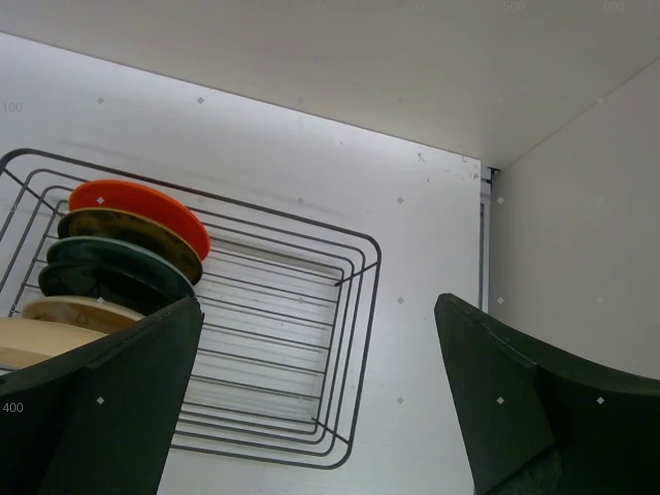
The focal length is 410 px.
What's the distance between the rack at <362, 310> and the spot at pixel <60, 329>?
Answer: About 0.359 m
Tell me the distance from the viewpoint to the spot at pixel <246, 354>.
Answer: About 0.511 m
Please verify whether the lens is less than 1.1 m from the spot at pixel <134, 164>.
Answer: Yes
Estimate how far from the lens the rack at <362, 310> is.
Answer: About 0.563 m
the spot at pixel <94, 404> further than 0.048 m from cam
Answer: Yes
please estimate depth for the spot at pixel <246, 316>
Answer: About 0.524 m
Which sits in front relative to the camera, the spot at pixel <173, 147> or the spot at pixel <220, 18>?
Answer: The spot at pixel <220, 18>
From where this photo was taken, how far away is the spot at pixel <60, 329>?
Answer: About 0.303 m
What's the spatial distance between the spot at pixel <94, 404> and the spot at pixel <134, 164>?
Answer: About 0.526 m
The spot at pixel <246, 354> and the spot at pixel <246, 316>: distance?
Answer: About 0.048 m
